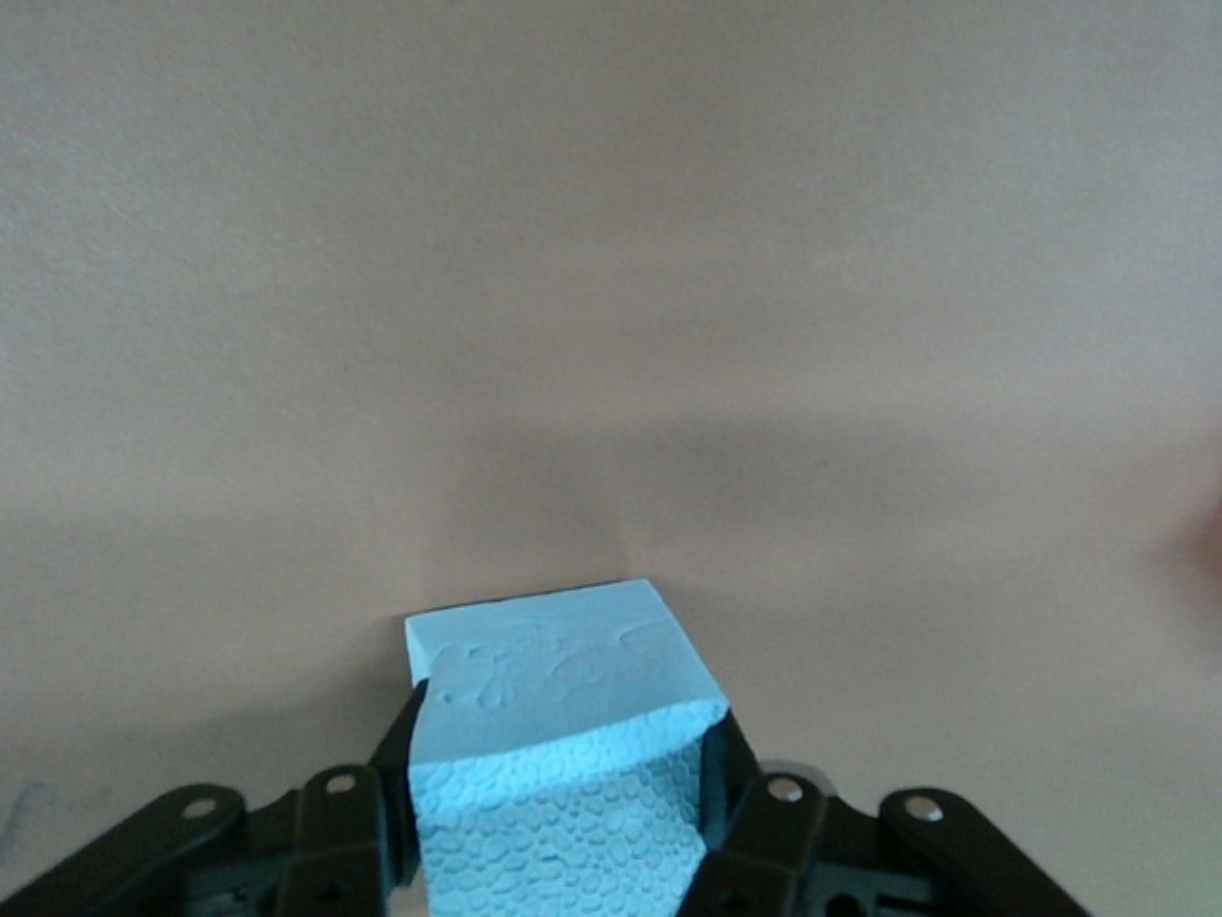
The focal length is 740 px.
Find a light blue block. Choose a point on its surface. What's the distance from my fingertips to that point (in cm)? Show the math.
Where the fingertips would meet: pixel (570, 746), depth ≈ 16.4 cm
Light blue block: pixel (569, 707), depth ≈ 12.9 cm
Forward = object depth − fingertip depth = 12.9 − 16.4 = -3.5 cm
Right of the fingertips ≈ 0.2 cm
Down from the fingertips ≈ -2.0 cm
Straight-line distance = √(forward² + right² + down²) = √((-3.5)² + 0.2² + (-2.0)²) = 4.0 cm
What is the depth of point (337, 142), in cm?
15.8
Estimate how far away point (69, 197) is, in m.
0.147
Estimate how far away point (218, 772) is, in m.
0.168
